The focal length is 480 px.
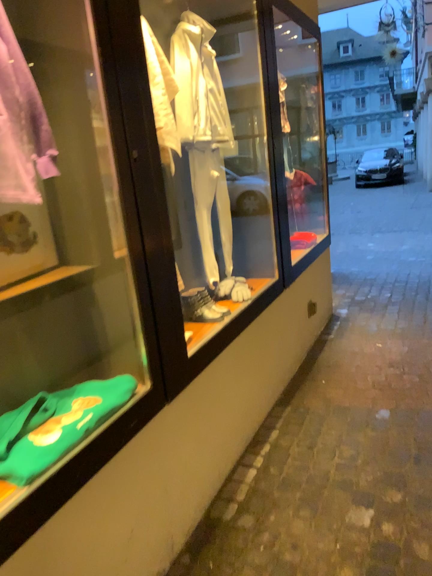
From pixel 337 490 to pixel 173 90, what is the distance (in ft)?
5.84

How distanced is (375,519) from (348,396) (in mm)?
951

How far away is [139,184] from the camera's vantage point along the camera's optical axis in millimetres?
1482

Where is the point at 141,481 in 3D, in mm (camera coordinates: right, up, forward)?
(-225, -614, 1476)

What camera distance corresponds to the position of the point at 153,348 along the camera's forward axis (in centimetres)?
153

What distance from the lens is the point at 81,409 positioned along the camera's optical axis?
4.35 feet

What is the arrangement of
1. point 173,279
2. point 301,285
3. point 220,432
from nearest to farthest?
1. point 173,279
2. point 220,432
3. point 301,285

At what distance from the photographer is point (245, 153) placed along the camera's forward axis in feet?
8.54

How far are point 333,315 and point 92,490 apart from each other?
9.98 ft

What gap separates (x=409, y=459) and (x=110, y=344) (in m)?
1.37

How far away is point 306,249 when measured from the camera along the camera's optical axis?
317 cm

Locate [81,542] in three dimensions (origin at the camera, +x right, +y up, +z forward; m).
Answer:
(-0.35, -0.67, 1.24)

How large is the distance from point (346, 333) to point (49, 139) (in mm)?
2805

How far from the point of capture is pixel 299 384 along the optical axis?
9.44 feet

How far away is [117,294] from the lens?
1.54 m

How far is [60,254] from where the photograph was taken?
59.5 inches

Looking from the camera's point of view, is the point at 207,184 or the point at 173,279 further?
the point at 207,184

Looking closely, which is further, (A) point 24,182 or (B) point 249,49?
(B) point 249,49

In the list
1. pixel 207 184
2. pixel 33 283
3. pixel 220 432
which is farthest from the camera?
pixel 207 184

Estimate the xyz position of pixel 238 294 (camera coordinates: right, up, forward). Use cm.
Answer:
(11, -6, 234)

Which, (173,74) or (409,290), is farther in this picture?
(409,290)

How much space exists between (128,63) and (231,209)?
1.33 meters

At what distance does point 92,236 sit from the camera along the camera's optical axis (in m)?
1.56
